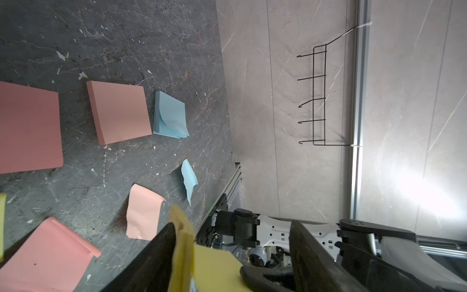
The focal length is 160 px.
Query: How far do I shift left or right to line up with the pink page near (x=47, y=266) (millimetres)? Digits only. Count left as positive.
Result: +186
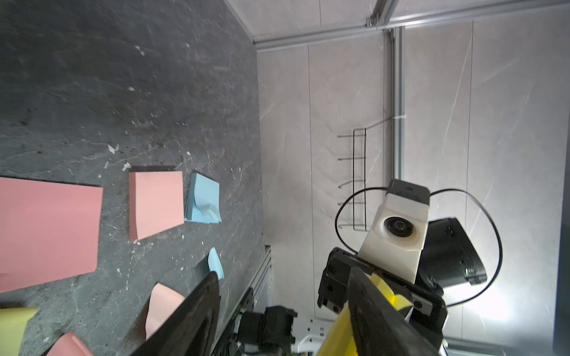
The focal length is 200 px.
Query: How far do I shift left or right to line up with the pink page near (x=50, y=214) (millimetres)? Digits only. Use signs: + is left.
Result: +196
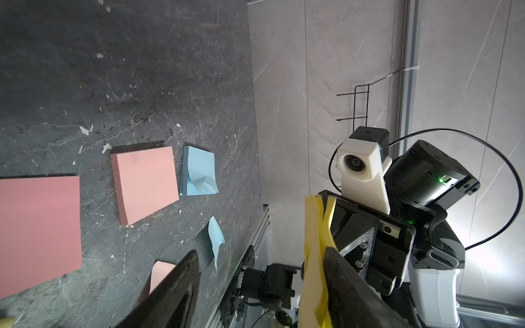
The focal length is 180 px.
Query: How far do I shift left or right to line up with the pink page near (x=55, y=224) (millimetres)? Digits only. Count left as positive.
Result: +169
